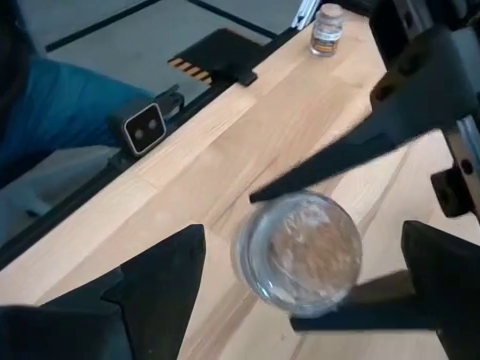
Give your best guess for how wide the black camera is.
0.051 metres
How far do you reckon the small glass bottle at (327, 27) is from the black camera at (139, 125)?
0.285 metres
